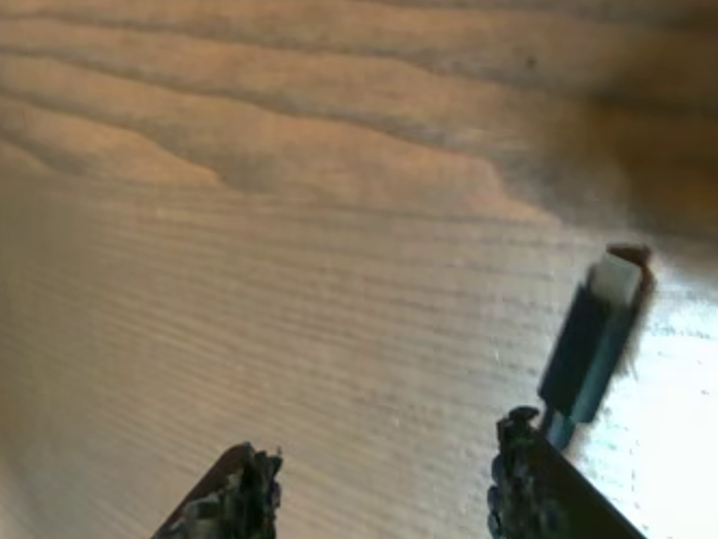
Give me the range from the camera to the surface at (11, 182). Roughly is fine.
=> 25 cm
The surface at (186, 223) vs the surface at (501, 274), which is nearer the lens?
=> the surface at (501, 274)
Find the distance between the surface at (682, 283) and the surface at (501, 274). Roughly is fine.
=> 3 cm
